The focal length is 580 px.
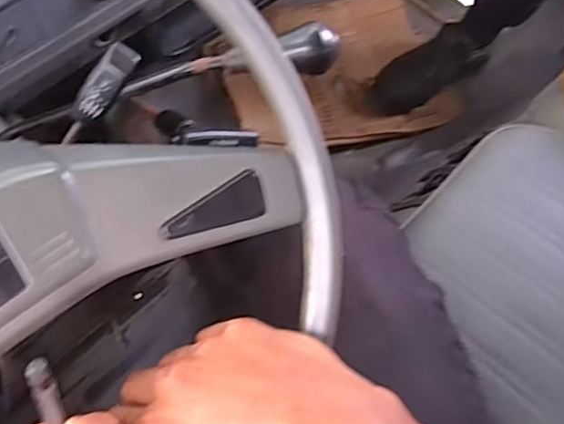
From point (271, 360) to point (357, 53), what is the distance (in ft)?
3.456

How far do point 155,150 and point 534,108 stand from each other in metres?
0.684

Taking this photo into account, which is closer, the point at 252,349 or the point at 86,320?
the point at 252,349

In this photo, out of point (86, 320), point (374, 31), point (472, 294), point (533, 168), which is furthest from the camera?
point (374, 31)

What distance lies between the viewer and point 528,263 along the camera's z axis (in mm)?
618

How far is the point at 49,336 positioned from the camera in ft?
3.024

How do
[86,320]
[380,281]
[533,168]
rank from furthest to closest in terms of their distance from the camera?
1. [86,320]
2. [533,168]
3. [380,281]

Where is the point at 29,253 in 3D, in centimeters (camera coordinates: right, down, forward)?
(-12.7, 2.1, 28.3)

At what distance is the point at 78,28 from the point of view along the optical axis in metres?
0.529

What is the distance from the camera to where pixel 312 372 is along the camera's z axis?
0.296m

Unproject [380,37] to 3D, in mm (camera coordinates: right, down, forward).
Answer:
(209, -374, 1245)

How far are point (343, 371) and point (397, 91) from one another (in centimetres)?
95.2

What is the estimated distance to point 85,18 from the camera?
528mm

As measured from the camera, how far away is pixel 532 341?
0.586m

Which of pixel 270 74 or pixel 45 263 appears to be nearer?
pixel 45 263

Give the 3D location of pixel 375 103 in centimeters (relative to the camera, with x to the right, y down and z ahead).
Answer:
(19.0, -22.3, 119.4)

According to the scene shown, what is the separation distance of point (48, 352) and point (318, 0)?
2.899 feet

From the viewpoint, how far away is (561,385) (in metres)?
0.572

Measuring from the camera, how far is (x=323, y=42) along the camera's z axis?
1.381 feet

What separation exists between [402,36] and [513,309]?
811 mm

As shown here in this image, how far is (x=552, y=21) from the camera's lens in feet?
3.584

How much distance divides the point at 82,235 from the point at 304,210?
0.123 m

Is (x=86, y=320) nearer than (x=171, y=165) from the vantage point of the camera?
No
